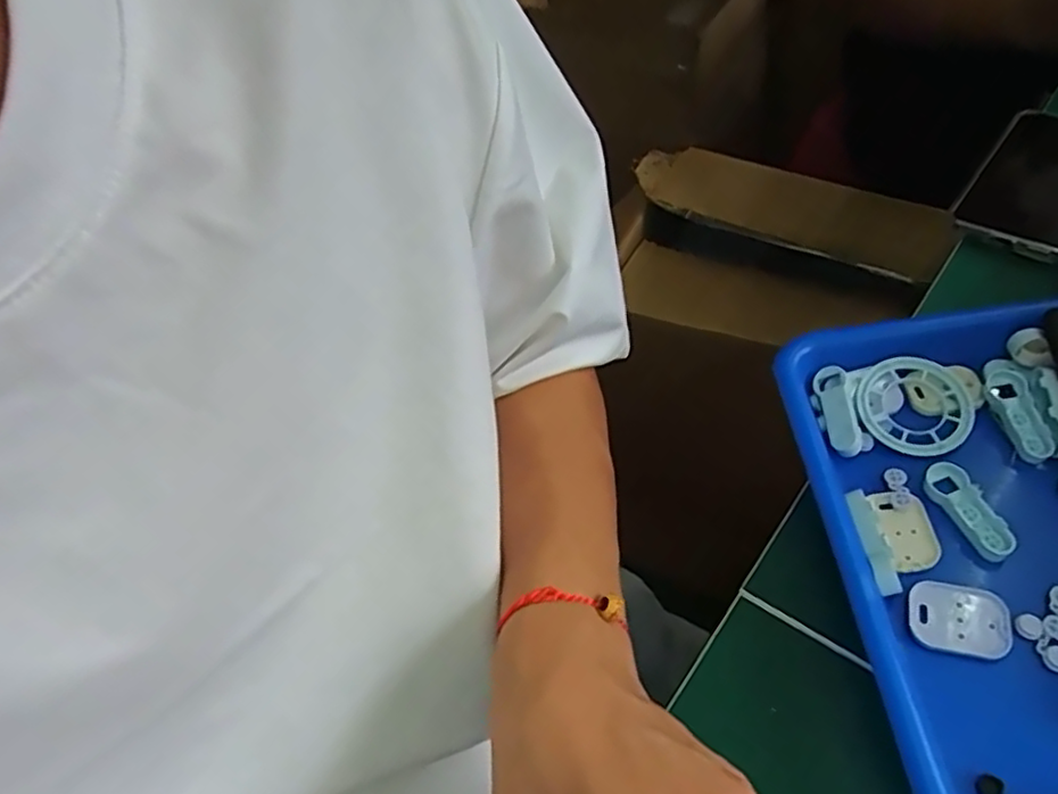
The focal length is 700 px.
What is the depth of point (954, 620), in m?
0.29
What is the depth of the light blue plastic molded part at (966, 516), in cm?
32.7
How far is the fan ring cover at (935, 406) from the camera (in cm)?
36.3
